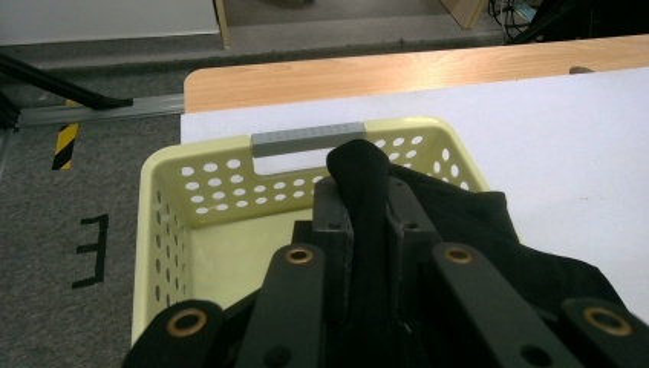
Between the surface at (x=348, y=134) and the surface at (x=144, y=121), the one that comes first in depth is the surface at (x=348, y=134).
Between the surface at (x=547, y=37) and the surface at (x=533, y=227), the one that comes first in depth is the surface at (x=533, y=227).
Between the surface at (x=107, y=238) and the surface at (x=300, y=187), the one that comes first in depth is the surface at (x=300, y=187).
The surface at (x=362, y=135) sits 9.3in from the camera.
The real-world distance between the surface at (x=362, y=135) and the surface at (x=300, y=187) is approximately 2.6in.
